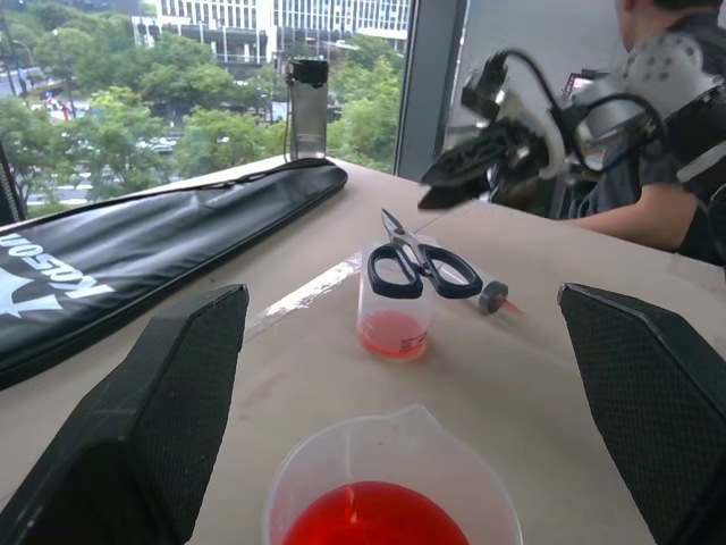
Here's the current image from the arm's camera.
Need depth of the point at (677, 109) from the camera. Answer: It's roughly 33.4 cm from the lens.
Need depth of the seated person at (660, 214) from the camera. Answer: It's roughly 81.3 cm from the lens.
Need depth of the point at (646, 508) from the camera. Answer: It's roughly 7.0 cm from the lens.
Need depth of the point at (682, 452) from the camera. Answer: It's roughly 6.3 cm from the lens.
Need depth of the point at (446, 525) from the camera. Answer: It's roughly 20.0 cm from the lens.
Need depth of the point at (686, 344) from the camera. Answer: It's roughly 6.8 cm from the lens.
